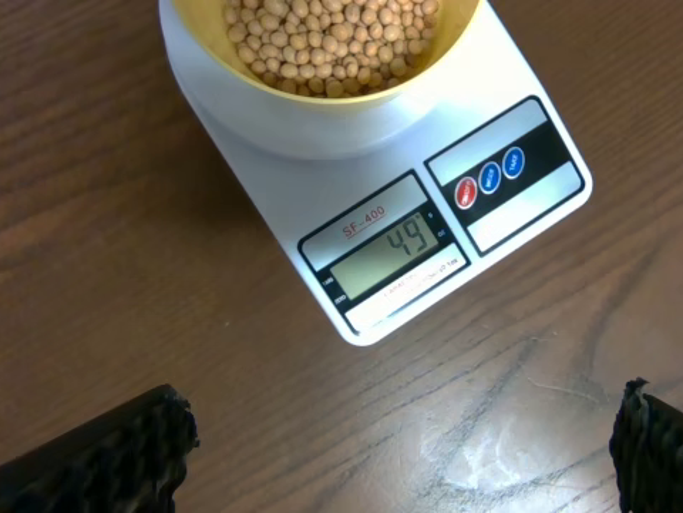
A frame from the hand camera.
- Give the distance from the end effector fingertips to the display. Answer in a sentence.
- The straight-line distance between the gripper tips and the display is 13.5cm.
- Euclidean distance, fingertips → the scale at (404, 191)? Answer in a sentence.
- The distance from the fingertips to the scale is 14.5cm.
